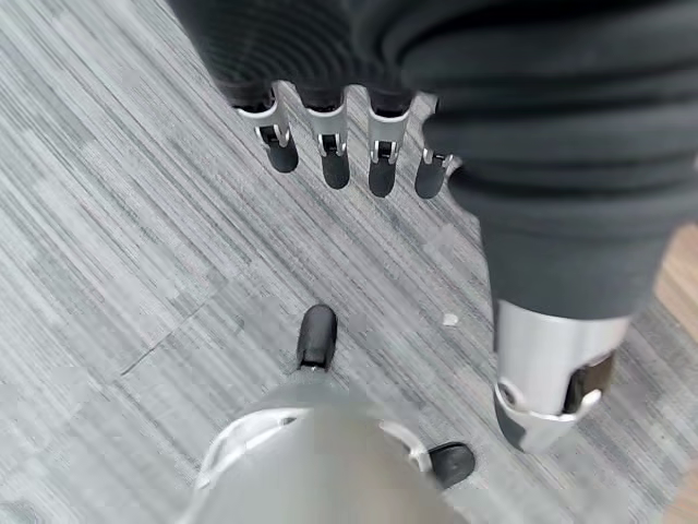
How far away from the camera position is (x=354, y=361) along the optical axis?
634 mm

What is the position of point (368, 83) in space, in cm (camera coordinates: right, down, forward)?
(0.3, -5.0, 8.7)

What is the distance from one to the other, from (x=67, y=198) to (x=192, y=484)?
0.57 m

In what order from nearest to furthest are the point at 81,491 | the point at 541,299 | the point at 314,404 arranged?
the point at 541,299
the point at 314,404
the point at 81,491

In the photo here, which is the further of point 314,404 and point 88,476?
point 88,476

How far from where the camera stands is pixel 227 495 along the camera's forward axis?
15.7cm

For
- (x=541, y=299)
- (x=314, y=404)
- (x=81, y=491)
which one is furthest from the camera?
(x=81, y=491)

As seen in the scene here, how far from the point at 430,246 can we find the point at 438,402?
293 millimetres

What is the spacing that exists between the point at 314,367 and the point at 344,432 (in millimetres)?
419

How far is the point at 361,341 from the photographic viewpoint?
63.8cm

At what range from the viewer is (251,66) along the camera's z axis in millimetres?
90

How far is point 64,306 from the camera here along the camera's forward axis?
2.036 ft

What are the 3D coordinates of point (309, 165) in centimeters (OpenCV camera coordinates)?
(-9.0, -22.2, 65.5)

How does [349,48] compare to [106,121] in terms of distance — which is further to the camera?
[106,121]

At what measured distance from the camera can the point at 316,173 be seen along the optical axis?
65.6 centimetres

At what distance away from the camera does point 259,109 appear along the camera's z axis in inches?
5.04

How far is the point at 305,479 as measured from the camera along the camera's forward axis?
0.477 ft

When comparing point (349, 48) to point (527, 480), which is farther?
point (527, 480)

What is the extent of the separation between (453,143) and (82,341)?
765 millimetres

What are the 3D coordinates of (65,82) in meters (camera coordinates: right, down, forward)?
(-0.547, -0.375, 0.644)

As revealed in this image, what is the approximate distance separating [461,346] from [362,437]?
50.8 centimetres

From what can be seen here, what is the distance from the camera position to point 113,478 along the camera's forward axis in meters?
0.61

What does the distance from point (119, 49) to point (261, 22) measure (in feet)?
2.70
